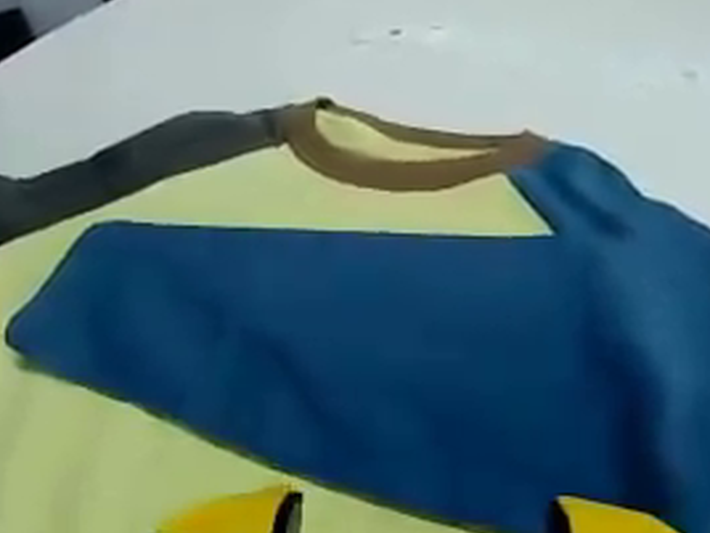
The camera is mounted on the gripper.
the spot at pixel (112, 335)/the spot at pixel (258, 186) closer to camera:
The spot at pixel (112, 335)
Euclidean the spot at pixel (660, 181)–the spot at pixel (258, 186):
200 millimeters
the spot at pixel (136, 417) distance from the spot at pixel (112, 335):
40 millimeters
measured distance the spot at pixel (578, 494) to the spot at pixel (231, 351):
123 millimeters
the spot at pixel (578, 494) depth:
140 millimeters
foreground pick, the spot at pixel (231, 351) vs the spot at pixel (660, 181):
The spot at pixel (231, 351)
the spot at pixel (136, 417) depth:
178 millimeters
